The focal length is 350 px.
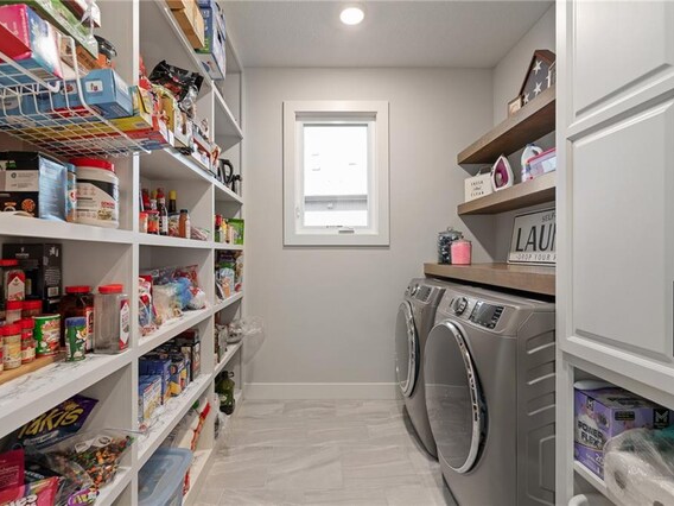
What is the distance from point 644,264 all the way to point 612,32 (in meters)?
0.60

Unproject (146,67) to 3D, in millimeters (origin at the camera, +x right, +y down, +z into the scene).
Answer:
(-872, -848, 1544)

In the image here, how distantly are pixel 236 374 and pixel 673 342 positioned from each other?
7.83 ft

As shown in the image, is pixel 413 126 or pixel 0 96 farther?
pixel 413 126

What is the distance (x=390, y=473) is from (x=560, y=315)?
3.87 ft

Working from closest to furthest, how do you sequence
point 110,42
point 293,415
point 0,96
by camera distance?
point 0,96 → point 110,42 → point 293,415

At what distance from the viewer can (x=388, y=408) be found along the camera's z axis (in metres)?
2.48

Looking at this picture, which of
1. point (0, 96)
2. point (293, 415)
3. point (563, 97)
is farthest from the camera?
point (293, 415)

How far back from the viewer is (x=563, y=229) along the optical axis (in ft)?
3.71

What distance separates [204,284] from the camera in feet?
5.73

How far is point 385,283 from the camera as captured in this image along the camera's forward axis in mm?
2654

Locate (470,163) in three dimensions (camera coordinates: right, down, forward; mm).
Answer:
(988, -667, 2638)

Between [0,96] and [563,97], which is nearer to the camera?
[0,96]

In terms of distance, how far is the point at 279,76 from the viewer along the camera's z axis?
8.49 ft

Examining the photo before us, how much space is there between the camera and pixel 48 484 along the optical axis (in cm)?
72

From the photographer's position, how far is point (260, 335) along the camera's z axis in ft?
8.55

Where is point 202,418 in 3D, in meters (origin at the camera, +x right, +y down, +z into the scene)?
(-0.68, 0.83, 1.72)

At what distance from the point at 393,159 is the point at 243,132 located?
1140 mm

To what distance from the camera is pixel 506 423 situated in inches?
44.6

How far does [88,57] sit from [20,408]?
0.75 m

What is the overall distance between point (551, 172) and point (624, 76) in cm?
76

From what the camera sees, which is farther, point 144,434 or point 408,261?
point 408,261

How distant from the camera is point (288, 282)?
263 centimetres
